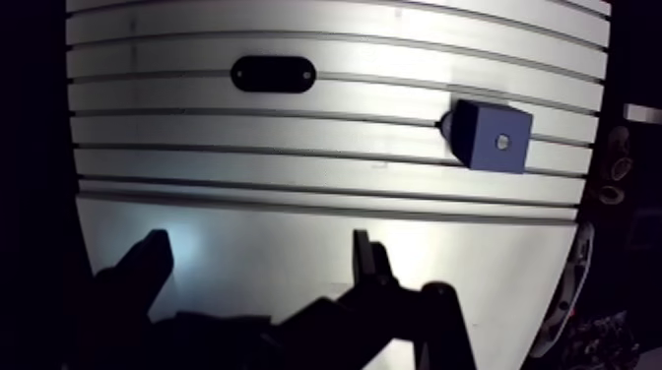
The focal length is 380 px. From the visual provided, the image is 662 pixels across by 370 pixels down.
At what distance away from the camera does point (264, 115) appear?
467mm

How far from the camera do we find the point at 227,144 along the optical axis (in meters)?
0.479

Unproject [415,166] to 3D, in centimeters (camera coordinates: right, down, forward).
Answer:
(11.6, -3.7, 48.7)

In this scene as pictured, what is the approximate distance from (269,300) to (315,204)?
0.169 m

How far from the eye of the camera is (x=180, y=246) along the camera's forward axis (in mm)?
518

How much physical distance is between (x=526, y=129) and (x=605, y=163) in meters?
1.462

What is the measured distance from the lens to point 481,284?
0.544 metres

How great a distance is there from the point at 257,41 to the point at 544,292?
588mm

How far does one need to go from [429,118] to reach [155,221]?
40.4cm

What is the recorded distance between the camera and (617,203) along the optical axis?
1.499 meters

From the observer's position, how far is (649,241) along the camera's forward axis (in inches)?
63.97

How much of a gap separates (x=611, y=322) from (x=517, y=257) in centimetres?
190.7

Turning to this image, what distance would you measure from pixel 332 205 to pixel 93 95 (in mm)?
380

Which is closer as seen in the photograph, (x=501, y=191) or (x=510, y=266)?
(x=501, y=191)

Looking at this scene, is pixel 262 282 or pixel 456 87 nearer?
pixel 456 87

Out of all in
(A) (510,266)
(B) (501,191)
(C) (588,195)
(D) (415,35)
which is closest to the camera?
(D) (415,35)

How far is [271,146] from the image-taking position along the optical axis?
1.573 ft

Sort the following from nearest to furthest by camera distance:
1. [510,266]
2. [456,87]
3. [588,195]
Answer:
[456,87] → [510,266] → [588,195]

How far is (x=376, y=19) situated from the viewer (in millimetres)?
419

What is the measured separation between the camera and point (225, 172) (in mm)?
493

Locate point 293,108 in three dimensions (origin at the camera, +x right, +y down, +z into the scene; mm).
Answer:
(-42, -108, 462)

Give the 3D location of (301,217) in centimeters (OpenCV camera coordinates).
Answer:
(-3.3, 3.0, 50.2)

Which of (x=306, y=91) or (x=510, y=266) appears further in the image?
(x=510, y=266)
